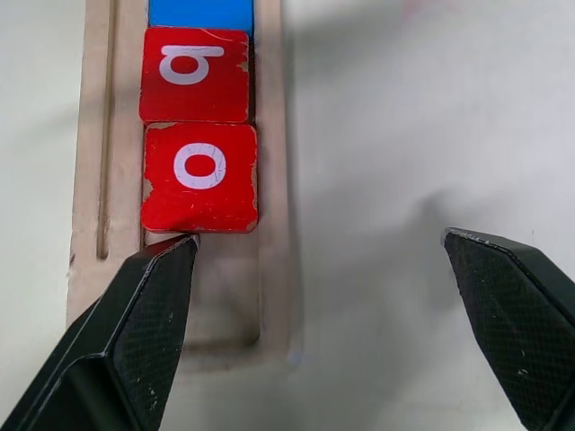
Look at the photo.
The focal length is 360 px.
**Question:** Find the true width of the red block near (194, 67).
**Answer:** 33 millimeters

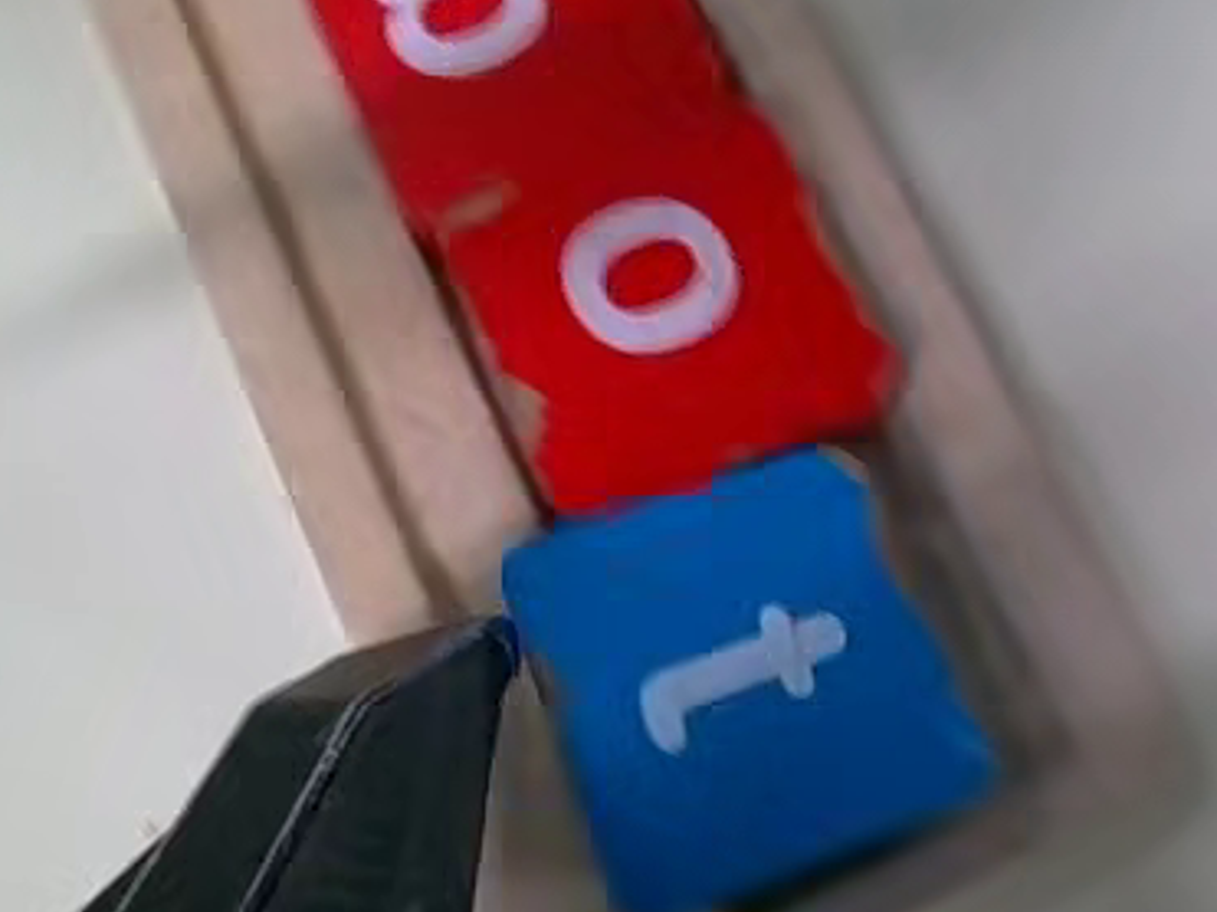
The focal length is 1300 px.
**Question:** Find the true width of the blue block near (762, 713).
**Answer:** 29 millimeters

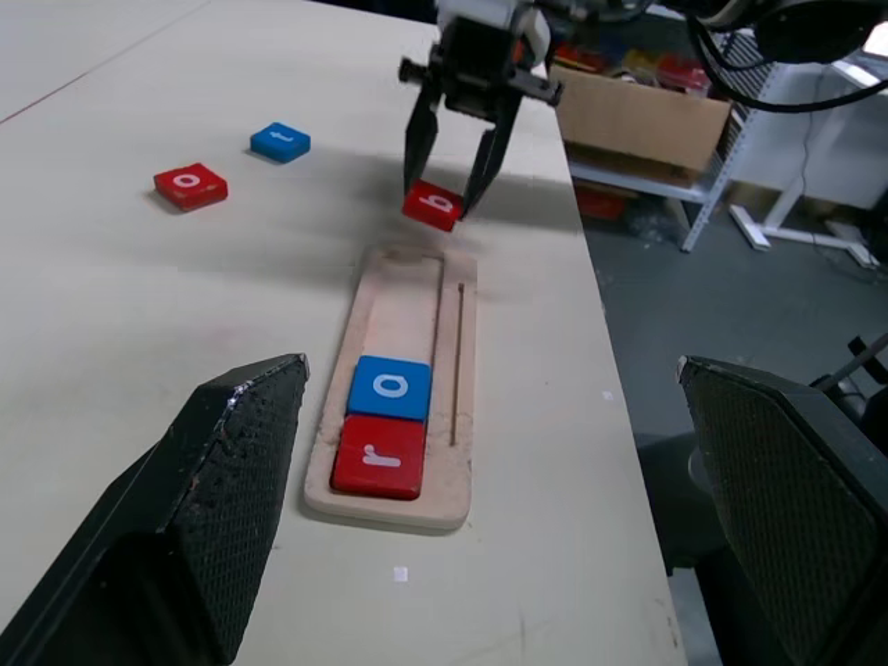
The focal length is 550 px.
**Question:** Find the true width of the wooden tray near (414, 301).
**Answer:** 63 millimeters

